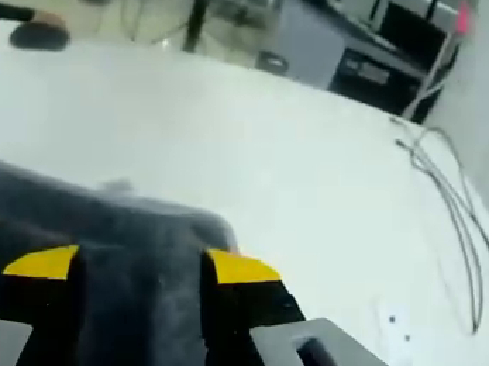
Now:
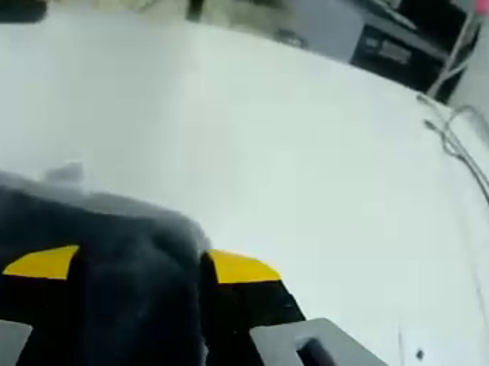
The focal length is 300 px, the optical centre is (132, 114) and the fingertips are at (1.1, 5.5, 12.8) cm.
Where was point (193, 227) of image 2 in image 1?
[224, 224]
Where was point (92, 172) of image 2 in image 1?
[136, 183]
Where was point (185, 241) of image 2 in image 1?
[216, 231]
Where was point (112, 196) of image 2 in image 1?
[155, 200]
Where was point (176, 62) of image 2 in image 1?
[185, 93]
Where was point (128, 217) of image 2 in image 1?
[174, 215]
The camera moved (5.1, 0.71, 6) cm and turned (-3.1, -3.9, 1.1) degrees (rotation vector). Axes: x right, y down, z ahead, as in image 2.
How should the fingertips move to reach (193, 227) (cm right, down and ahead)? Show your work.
Match in image 1: (224, 224)
Lens distortion: too large to triangulate
Depth by eye: about 16.2 cm
Right of the camera: about 3.5 cm
Down from the camera: about 6.6 cm
Offset = (right, down, depth) - fingertips = (3.5, 6.6, 16.2) - (1.1, 5.5, 12.8) = (2.4, 1.1, 3.4) cm
Would closing now pinch that exact spot? no
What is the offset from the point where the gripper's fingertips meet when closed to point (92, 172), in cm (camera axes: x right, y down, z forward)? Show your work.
Match in image 1: (136, 183)
Lens distortion: small
Without the rotation = (136, 183) rotated by (3.1, 3.9, -1.1) degrees = (157, 166)
Shift in x = 157 - 92 = 65 px
Pixels from centre = 157 - 132 = 25 px
Depth = (focal length * move right - pixels from centre * move ahead) / shift = (300 * 5.1 - 25 * 6) / 65 = (1530 - 150) / 65 = 1380 / 65 = 21.2 cm
Right of the camera = (x - centre x) * depth / focal length = (92 - 132) * 21.2 / 300 = -2.8 cm
Down from the camera = (y - centre y) * depth / focal length = (172 - 114) * 21.2 / 300 = 4.1 cm
Offset = (right, down, depth) - fingertips = (-2.8, 4.1, 21.2) - (1.1, 5.5, 12.8) = (-3.9, -1.4, 8.4) cm
Would closing now pinch that exact spot? no
